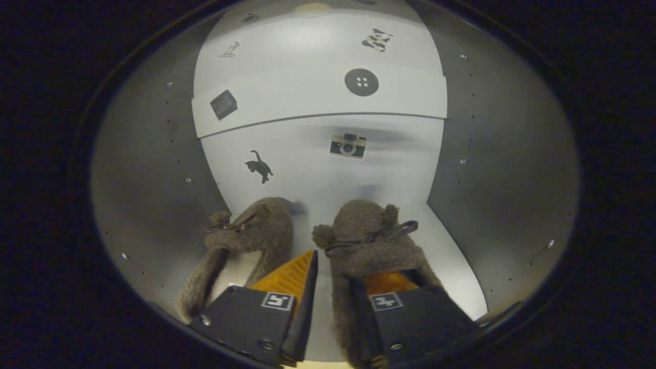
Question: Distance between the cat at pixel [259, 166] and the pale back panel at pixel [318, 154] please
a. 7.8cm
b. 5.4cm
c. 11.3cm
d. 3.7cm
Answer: a

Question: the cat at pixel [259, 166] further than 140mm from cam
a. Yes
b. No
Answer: a

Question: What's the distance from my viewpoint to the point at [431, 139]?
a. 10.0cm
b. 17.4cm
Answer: b

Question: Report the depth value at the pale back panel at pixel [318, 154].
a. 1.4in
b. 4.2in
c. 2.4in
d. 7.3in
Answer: d

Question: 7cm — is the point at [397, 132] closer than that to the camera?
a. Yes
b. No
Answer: b

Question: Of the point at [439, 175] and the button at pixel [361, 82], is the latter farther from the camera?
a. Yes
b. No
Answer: b

